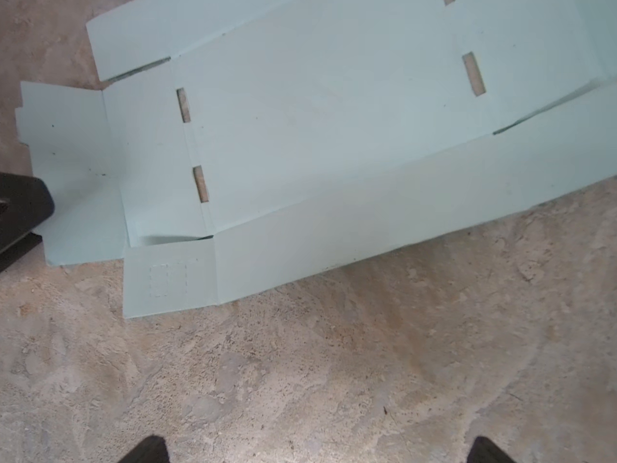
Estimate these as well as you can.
Tell me if the point at 467,386 is nearer to the camera than 11 in.
A) No
B) Yes
Answer: B
Estimate the distance between the camera and the point at 218,21.
A) 13.6 in
B) 7.8 in
Answer: B
how much further back is the point at 206,88 compared to the point at 405,314
A) 0.8 in
B) 0.2 in
C) 0.4 in
D) 1.7 in
Answer: D
Say how far the point at 467,386 is from the point at 285,328.
A) 1.7 in
B) 7.0 in
C) 3.5 in
D) 14.2 in
Answer: C
the point at 285,328 further than 3.1 in from cam
A) No
B) Yes
Answer: B
Find the depth of the point at 90,164.
A) 7.9 in
B) 14.5 in
Answer: A
From where this photo was taken, how far away is the point at 361,22?
A) 3.4 in
B) 7.0 in
C) 14.6 in
Answer: B
